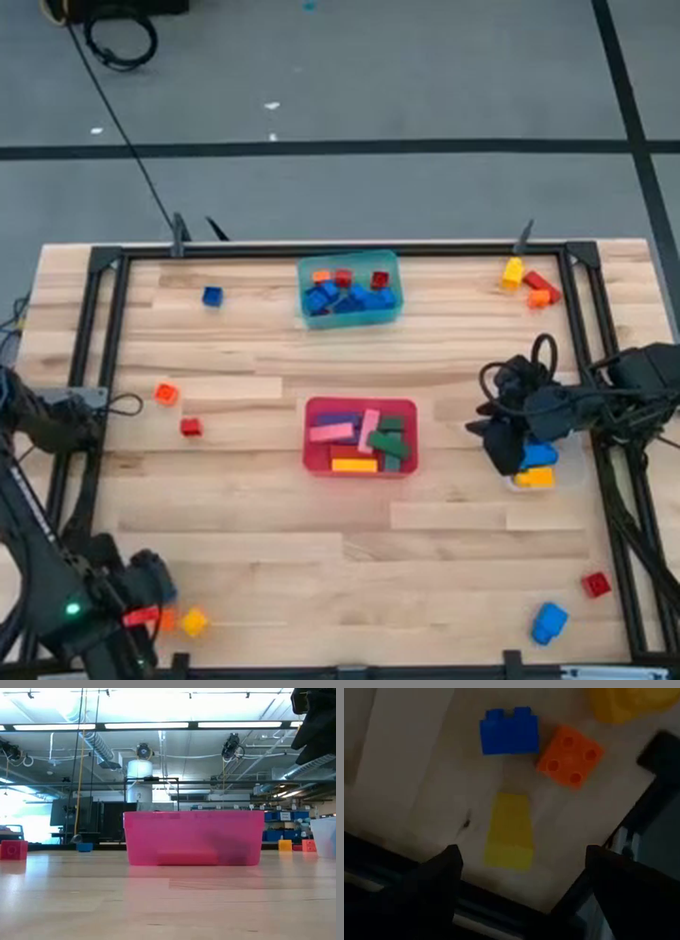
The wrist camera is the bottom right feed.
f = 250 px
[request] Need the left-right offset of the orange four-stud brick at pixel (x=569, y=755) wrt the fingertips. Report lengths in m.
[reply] 0.029 m right, approximately.
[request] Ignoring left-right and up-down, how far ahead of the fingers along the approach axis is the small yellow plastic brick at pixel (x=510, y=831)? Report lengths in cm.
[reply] 2.5 cm forward.
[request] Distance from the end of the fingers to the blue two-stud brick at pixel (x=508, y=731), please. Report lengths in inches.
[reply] 2.7 in away.
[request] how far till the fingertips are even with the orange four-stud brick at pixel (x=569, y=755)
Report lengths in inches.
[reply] Around 2.1 in to go.
